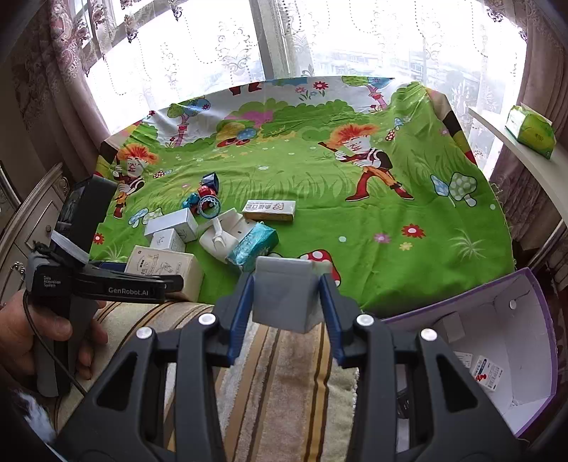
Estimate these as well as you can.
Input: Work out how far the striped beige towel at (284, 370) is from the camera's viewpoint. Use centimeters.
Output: 13.0 centimeters
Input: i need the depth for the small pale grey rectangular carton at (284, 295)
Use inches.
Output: 4.5 inches
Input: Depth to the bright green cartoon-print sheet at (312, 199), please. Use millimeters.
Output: 355 millimeters
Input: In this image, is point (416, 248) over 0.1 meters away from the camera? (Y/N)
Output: Y
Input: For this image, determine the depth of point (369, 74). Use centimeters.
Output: 53.8 centimeters
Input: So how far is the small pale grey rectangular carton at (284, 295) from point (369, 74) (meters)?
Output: 0.704 meters
